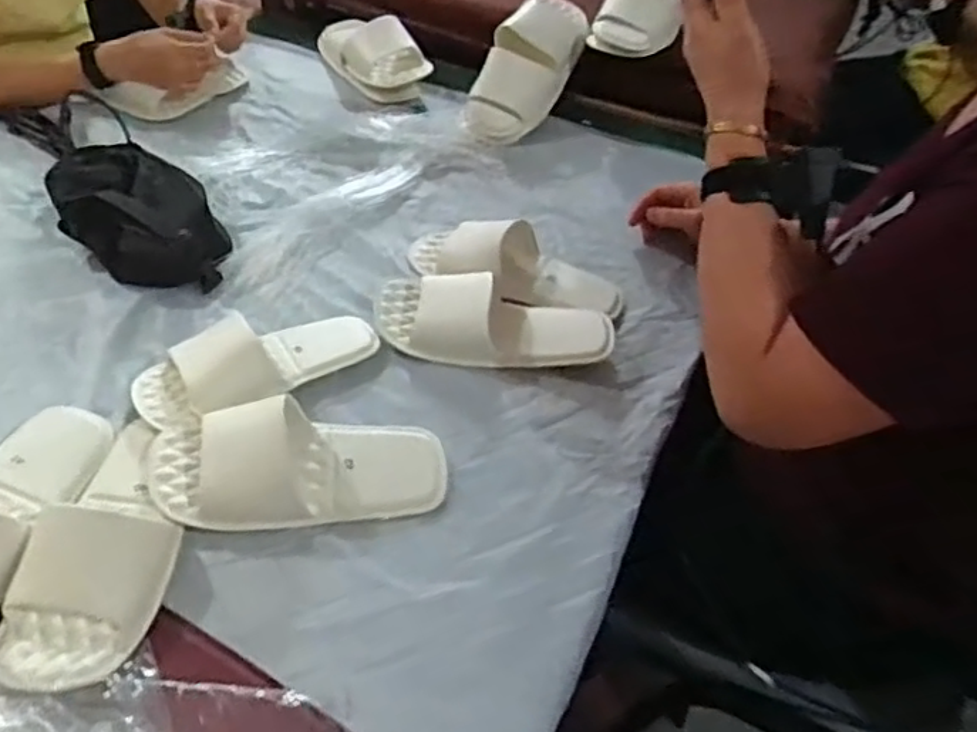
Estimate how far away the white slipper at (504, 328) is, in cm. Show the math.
Edges: (375, 320), (612, 321)
True size across the line of sight ~ 23.5 cm
Size in the image = sqrt((612 - 375)**2 + (321 - 320)**2) = 237 px
Focal length ~ 790 px
Depth = focal length * true size / size in the image = 790 * 23.5 / 237 = 78.3 cm
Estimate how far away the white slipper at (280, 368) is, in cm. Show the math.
Edges: (129, 395), (368, 323)
True size across the line of sight ~ 22.8 cm
Size in the image = sqrt((368 - 129)**2 + (395 - 323)**2) = 250 px
Depth = focal length * true size / size in the image = 790 * 22.8 / 250 = 72.0 cm
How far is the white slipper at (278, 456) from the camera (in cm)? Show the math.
Edges: (146, 477), (444, 448)
True size across the line of sight ~ 24.1 cm
Size in the image = sqrt((444 - 146)**2 + (477 - 448)**2) = 299 px
Depth = focal length * true size / size in the image = 790 * 24.1 / 299 = 63.7 cm
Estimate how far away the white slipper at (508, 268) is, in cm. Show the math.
Edges: (410, 246), (624, 308)
True size across the line of sight ~ 24.1 cm
Size in the image = sqrt((624 - 410)**2 + (308 - 246)**2) = 223 px
Depth = focal length * true size / size in the image = 790 * 24.1 / 223 = 85.4 cm
